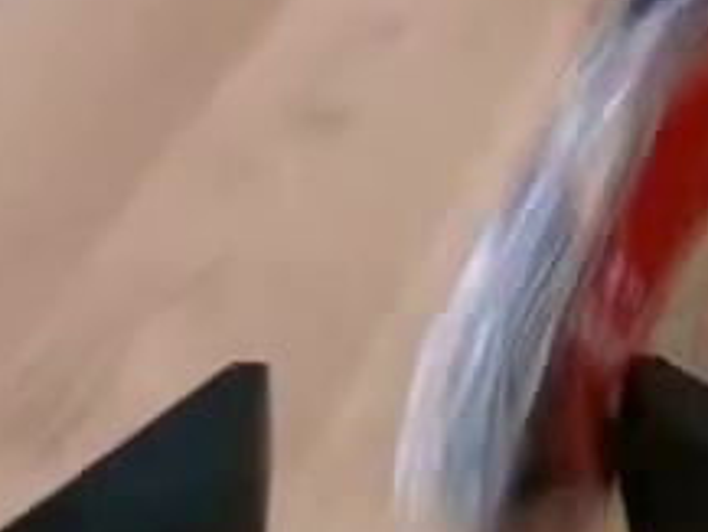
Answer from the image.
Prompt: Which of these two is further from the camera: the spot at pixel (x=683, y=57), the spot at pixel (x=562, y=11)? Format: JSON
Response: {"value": "spot at pixel (x=562, y=11)"}

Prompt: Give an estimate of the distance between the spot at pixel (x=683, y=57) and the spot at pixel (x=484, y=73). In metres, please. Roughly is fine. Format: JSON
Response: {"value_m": 0.29}

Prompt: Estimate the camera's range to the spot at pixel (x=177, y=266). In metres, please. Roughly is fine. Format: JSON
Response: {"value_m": 0.34}

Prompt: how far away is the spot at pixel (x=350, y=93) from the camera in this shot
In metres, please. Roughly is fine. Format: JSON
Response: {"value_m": 0.37}

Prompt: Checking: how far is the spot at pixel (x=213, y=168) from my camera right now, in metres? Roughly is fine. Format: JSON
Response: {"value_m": 0.36}

